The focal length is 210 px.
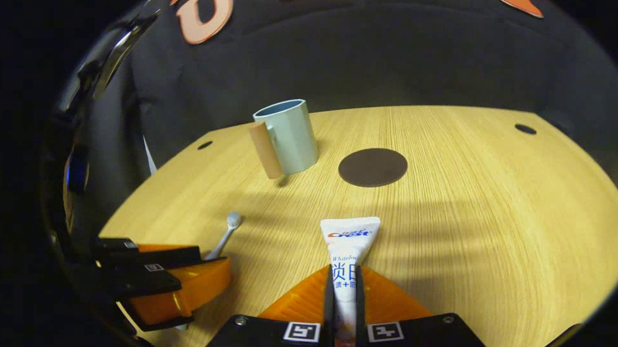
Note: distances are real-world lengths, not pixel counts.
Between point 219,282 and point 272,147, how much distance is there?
0.17 m

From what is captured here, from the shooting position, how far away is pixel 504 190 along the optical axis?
0.521 feet

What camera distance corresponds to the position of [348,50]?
0.39 meters

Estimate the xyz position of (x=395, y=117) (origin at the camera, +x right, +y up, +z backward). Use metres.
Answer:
(0.183, 0.141, -0.401)

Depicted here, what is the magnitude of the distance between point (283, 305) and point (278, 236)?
0.362ft

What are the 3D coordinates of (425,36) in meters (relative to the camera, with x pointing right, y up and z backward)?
(0.230, 0.345, -0.290)

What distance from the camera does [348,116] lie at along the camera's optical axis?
1.497 ft

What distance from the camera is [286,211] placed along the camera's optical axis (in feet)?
0.74

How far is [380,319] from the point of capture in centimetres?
6.8

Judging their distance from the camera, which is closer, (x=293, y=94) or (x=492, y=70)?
(x=492, y=70)

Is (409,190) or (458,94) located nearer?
(409,190)

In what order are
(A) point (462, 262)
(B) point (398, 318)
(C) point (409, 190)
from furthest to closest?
(C) point (409, 190) → (A) point (462, 262) → (B) point (398, 318)

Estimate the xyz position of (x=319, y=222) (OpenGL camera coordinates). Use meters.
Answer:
(0.010, -0.055, -0.199)

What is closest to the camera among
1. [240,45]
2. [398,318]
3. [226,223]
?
[398,318]

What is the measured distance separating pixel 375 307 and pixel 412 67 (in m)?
0.49

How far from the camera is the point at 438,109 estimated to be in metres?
0.39

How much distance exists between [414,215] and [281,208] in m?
0.14

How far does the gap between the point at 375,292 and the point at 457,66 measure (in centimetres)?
50.9

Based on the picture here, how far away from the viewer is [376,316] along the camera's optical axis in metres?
0.07

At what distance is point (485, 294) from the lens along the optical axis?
8.1 cm

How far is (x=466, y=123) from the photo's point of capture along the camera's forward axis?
312 millimetres

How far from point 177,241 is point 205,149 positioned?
37.3 cm

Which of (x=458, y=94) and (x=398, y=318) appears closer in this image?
(x=398, y=318)
